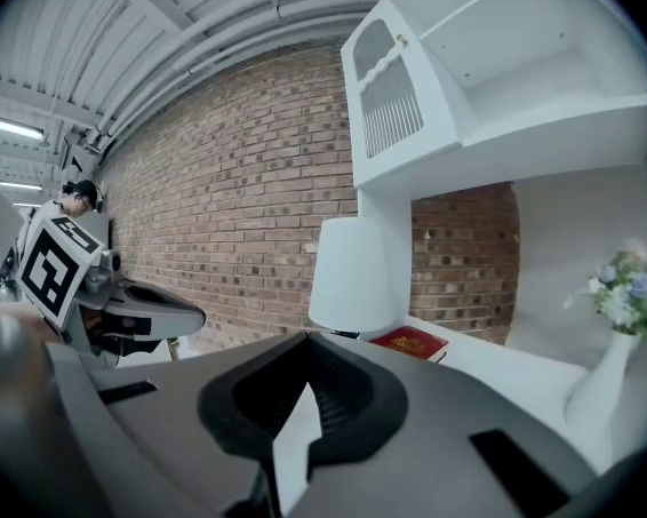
Which is the more distant of point column 432, row 283 and point column 255, row 220?
Answer: point column 255, row 220
Which is the more distant of point column 177, row 134 and point column 378, row 341?
Answer: point column 177, row 134
Which is the more distant of point column 360, row 361 and point column 318, row 336?
Answer: point column 318, row 336
I want to know how far point column 249, row 197 is from the camera.
Answer: 31.3 inches
How far from point column 360, row 361 is point column 249, row 197?
Answer: 35.3 inches
What is the Euclidean distance between point column 318, row 336 and point column 177, row 134?
Answer: 66.3 inches
